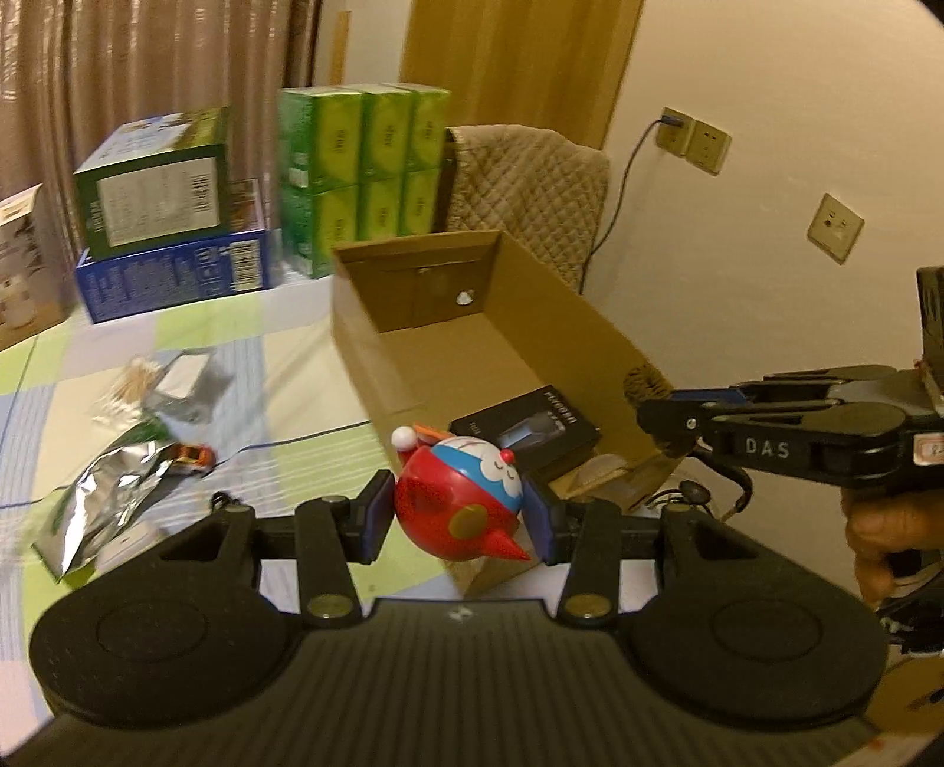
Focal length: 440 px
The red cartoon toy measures 1.6 inches across.
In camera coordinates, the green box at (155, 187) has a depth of 15.5 inches.
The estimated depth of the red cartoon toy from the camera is 5.1 inches.
